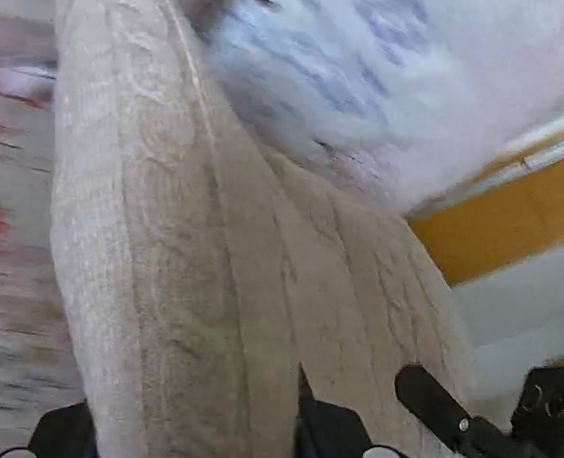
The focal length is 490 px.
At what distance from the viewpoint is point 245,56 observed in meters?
0.291

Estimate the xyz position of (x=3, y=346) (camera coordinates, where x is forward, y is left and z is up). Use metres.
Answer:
(0.149, 0.097, -0.042)

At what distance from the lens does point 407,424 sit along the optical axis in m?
0.200

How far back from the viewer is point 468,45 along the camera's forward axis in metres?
0.337

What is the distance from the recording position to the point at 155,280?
0.284 feet

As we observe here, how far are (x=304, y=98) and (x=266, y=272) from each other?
0.826 ft

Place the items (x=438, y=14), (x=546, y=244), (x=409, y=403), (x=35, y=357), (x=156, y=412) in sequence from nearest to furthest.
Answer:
(x=156, y=412) < (x=35, y=357) < (x=409, y=403) < (x=438, y=14) < (x=546, y=244)

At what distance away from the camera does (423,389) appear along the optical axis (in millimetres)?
211

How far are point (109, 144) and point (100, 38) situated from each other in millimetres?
32

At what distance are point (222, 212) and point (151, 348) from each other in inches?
1.19

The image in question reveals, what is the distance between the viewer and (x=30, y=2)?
0.160 metres

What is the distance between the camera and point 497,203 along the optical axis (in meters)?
1.683

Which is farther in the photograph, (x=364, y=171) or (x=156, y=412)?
(x=364, y=171)

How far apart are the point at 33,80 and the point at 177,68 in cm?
12.7

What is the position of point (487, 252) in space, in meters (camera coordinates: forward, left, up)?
(1.683, -0.759, -0.078)

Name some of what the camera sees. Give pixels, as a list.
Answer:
- cream cable-knit garment (156,239)

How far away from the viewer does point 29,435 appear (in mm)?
143
